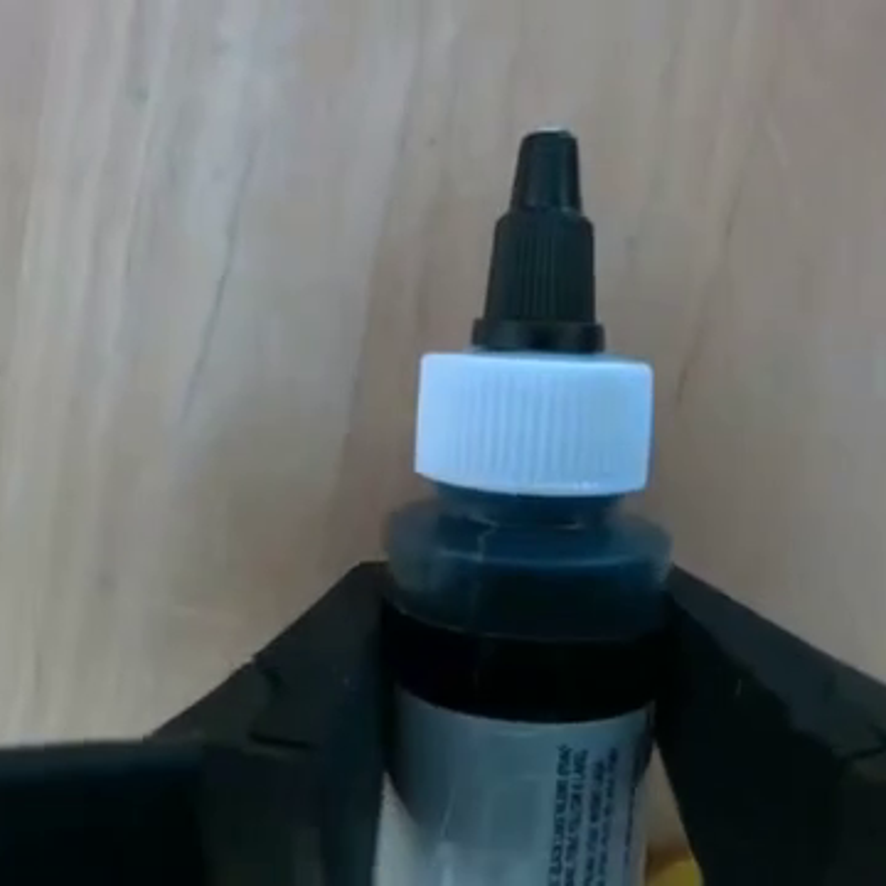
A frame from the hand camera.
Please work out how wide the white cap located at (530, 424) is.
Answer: Approx. 0.5in.
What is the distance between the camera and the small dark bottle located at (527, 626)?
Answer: Approx. 3.1in.
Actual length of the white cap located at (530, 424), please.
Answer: Approx. 0.9in.
